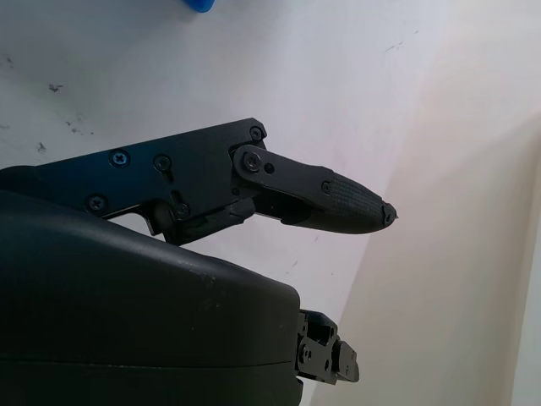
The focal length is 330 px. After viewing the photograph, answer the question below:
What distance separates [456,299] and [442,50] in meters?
0.47

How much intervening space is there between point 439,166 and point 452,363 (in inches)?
12.78

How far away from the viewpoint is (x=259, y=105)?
11.05 inches

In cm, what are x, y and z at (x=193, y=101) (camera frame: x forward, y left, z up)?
(22.7, 5.8, 7.0)

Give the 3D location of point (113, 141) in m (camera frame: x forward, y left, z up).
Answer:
(0.189, 0.094, 0.036)

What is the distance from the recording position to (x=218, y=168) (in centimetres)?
8.6

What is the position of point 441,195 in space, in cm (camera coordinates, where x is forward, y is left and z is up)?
(57.7, -28.6, 1.4)

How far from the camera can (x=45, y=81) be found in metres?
0.16

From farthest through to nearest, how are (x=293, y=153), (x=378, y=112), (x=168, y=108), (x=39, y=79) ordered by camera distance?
(x=378, y=112), (x=293, y=153), (x=168, y=108), (x=39, y=79)

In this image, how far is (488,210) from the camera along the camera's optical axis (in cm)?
55.9

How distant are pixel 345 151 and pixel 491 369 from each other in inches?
16.05

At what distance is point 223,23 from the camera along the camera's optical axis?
0.24 meters

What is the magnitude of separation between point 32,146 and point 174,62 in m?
0.10

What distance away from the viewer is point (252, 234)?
1.021 feet

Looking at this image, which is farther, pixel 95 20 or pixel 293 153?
pixel 293 153

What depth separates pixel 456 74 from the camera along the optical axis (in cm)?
62.6

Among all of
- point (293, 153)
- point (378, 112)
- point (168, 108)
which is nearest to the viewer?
point (168, 108)

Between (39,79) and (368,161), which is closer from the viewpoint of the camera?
(39,79)

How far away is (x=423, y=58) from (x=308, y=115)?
1.233 ft

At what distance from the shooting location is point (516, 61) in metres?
0.61

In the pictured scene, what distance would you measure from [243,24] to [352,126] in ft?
0.69

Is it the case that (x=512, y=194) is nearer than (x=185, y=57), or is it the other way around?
(x=185, y=57)

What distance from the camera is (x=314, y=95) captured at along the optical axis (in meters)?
0.34
